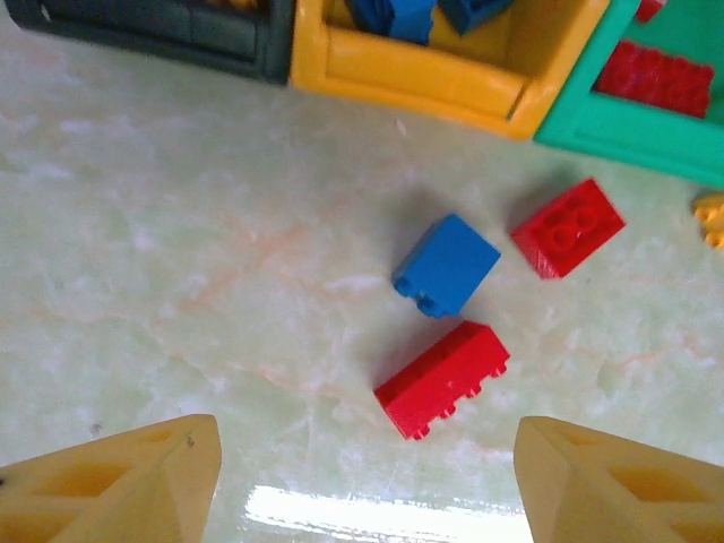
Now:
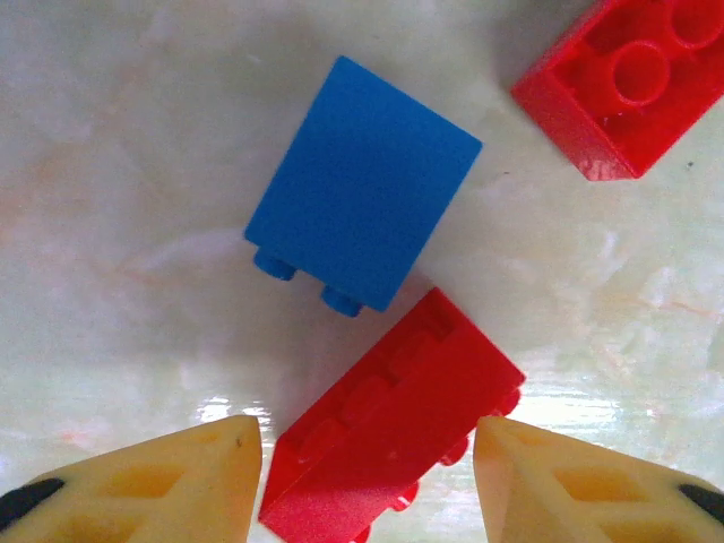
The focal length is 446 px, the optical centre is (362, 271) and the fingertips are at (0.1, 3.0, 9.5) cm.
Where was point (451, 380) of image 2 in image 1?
[476, 354]
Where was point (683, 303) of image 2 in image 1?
[584, 349]
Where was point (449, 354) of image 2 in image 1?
[477, 341]
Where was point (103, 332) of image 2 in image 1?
[298, 316]
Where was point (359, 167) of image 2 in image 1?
[452, 254]
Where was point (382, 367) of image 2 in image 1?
[439, 351]
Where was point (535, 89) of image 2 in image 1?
[521, 236]
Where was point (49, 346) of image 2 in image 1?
[269, 320]
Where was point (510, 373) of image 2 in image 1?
[504, 353]
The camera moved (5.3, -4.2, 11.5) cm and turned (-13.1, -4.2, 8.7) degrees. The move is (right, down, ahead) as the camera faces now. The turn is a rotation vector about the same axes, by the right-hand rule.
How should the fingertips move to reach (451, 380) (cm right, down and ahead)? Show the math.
Same point in image 1: (476, 354)
Lens distortion: small
With the camera's turn undone = (476, 354) rotated by (13.1, 4.2, -8.7) degrees = (514, 231)
Shift in y = 231 - 380 = -149 px
Pixels from centre = 231 - 271 = -40 px
Depth = (focal length · move down - pixels from centre · move ahead) / shift = (446 · (-4.2) - (-40) · 11.5) / (-149) = (-1873.2 - (-460)) / (-149) = -1413.2 / (-149) = 9.5 cm
Right of the camera = (x - centre x) · depth / focal length = (451 - 362) · 9.5 / 446 = 1.9 cm
Down from the camera = (y - centre y) · depth / focal length = (380 - 271) · 9.5 / 446 = 2.3 cm
From the fingertips = (right, down, depth) - fingertips = (1.9, 2.3, 9.5) - (0.1, 3.0, 9.5) = (1.8, -0.7, 0.0) cm
Between the fingers? yes
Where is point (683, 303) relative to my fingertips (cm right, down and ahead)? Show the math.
Same point in image 1: (584, 349)
Lens distortion: small
With the camera's turn undone = (584, 349) rotated by (13.1, 4.2, -8.7) degrees = (627, 209)
Shift in y = 209 - 303 = -94 px
Pixels from centre = 209 - 271 = -62 px
Depth = (focal length · move down - pixels from centre · move ahead) / shift = (446 · (-4.2) - (-62) · 11.5) / (-94) = (-1873.2 - (-713)) / (-94) = -1160.2 / (-94) = 12.3 cm
Right of the camera = (x - centre x) · depth / focal length = (683 - 362) · 12.3 / 446 = 8.9 cm
Down from the camera = (y - centre y) · depth / focal length = (303 - 271) · 12.3 / 446 = 0.9 cm
From the fingertips = (right, down, depth) - fingertips = (8.9, 0.9, 12.3) - (0.1, 3.0, 9.5) = (8.8, -2.1, 2.8) cm
Between the fingers? no
